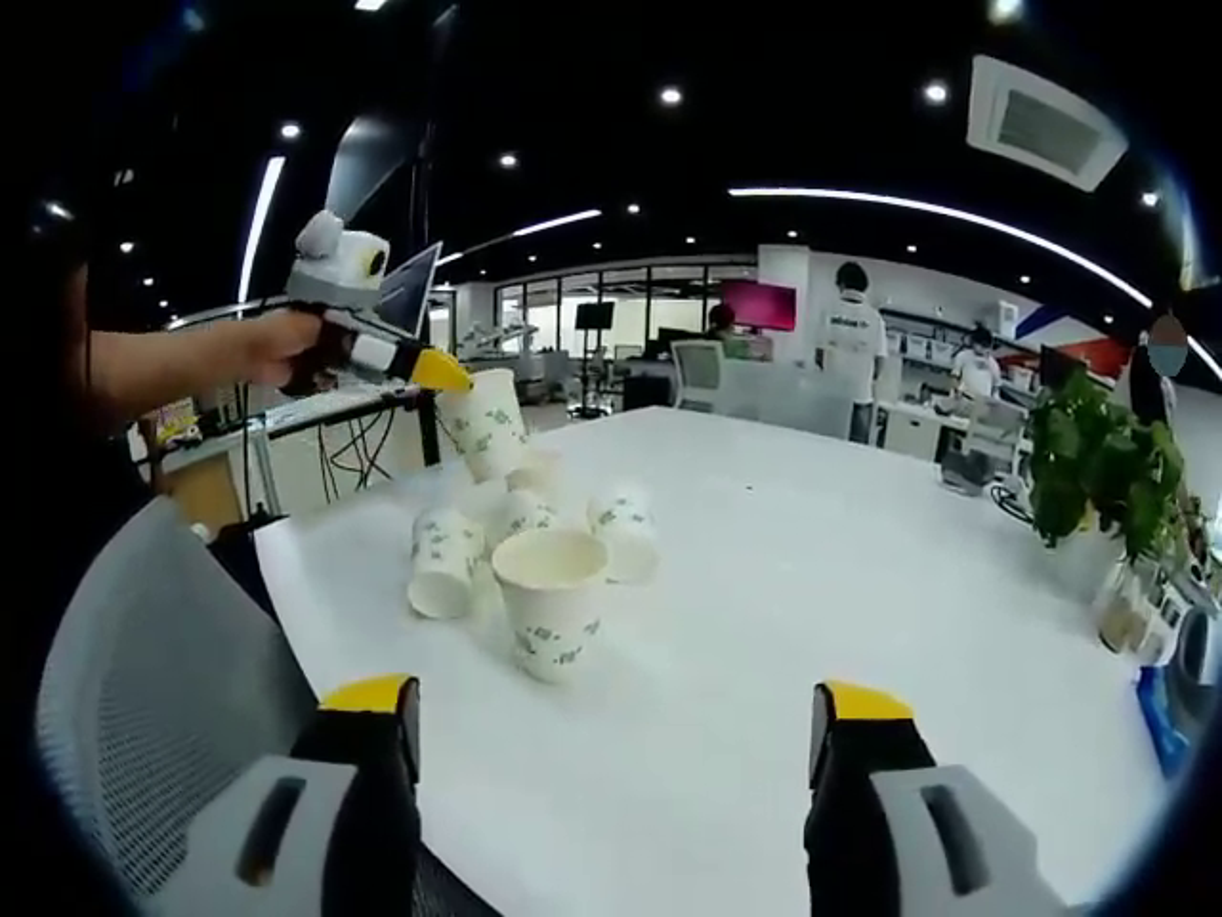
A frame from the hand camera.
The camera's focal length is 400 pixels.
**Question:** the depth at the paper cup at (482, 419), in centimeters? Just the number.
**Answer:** 29.6

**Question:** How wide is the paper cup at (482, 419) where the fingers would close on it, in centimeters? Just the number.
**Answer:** 5.9

